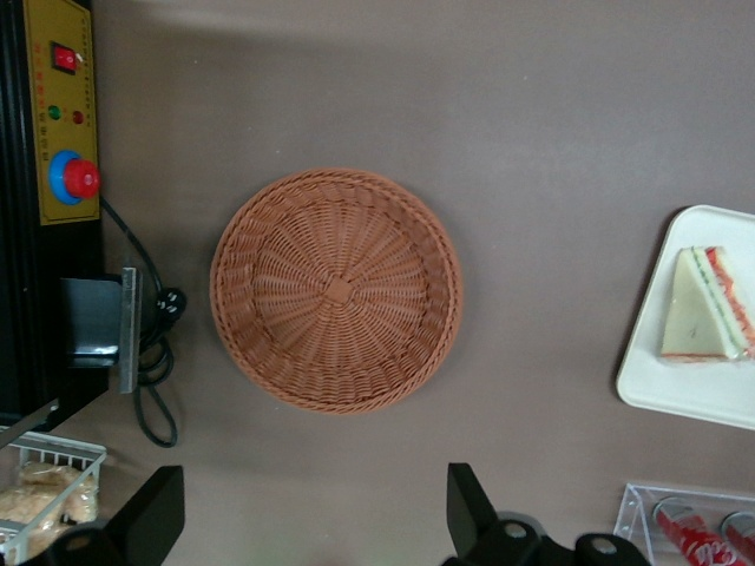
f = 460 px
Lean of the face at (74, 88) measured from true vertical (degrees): 2
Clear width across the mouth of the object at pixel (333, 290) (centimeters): 27.3
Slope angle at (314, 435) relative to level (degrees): 0
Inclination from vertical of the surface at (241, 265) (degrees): 41
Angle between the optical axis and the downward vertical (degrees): 12
